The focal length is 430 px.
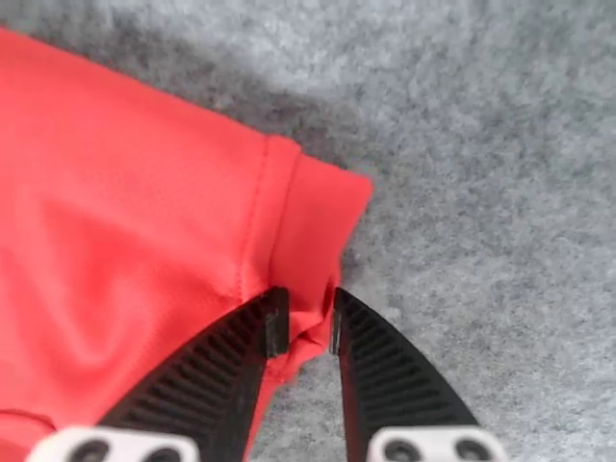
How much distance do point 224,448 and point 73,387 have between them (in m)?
0.088

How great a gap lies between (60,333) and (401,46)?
0.422 feet

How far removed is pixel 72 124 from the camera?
0.108m

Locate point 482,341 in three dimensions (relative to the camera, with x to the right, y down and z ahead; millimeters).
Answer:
(54, 36, 141)

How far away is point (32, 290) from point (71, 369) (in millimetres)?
30

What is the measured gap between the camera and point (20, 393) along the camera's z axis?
146mm

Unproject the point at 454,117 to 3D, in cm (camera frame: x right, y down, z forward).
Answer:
(3.4, -2.8, 10.9)

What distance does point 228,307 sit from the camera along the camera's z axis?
13.0 cm

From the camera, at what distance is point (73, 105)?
10.6 cm

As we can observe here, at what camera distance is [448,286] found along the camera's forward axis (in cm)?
13.2

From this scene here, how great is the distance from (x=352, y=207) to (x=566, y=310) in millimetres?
76

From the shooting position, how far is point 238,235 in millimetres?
119

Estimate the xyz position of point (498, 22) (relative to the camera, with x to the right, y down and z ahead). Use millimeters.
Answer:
(41, -47, 99)

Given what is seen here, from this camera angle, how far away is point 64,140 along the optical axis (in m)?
0.110

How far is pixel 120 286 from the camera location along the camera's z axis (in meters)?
0.127

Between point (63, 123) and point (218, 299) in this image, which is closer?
point (63, 123)

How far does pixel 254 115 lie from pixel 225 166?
1.5 centimetres

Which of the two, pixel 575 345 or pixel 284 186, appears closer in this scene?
pixel 284 186

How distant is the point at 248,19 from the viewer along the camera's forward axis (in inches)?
3.97

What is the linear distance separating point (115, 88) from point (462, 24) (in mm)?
83
